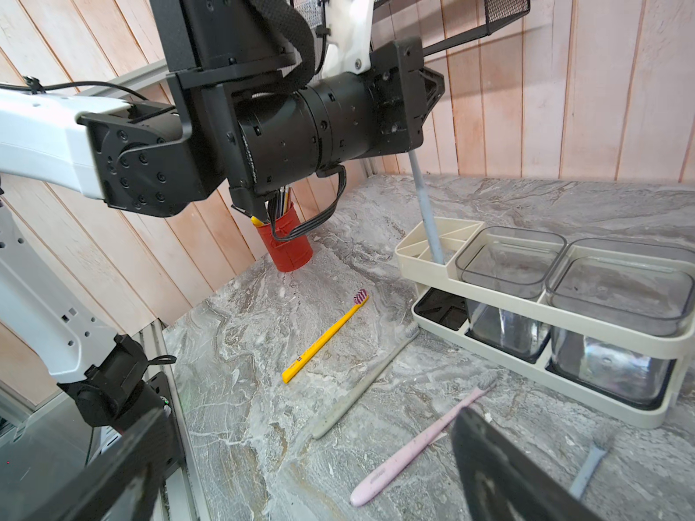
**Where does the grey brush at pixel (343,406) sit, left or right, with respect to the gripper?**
right

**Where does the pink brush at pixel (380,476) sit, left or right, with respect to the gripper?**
right

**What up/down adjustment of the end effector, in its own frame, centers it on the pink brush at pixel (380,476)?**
20.9 centimeters down

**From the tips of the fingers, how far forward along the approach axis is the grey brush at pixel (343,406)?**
17.7 centimeters

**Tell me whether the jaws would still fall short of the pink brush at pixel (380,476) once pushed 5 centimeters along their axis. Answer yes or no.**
yes

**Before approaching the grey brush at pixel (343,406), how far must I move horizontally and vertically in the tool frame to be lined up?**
3.4 centimeters right / 21.3 centimeters down

